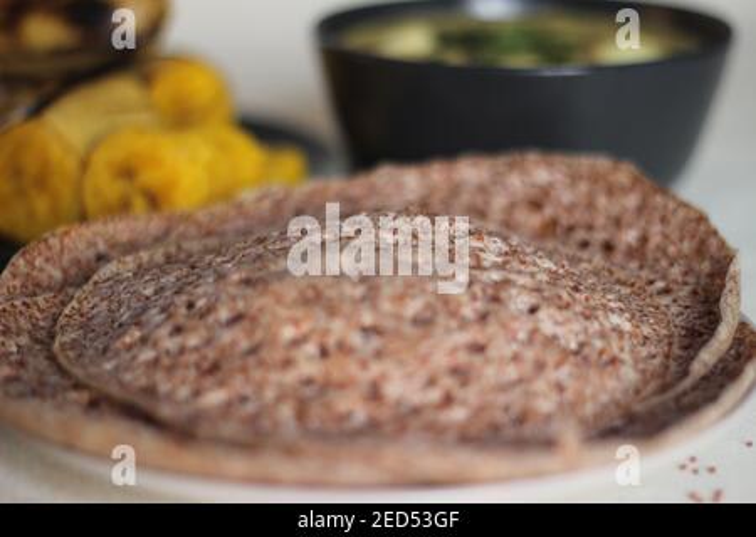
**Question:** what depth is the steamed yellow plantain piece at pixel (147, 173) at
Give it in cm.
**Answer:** I'd estimate 67.7 cm.

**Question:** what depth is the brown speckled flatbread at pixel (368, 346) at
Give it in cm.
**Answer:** I'd estimate 50.6 cm.

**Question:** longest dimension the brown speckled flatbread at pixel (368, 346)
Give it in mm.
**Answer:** It comes to about 167 mm.

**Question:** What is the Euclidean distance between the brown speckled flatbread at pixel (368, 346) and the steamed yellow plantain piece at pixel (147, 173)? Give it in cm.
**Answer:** They're about 19.6 cm apart.

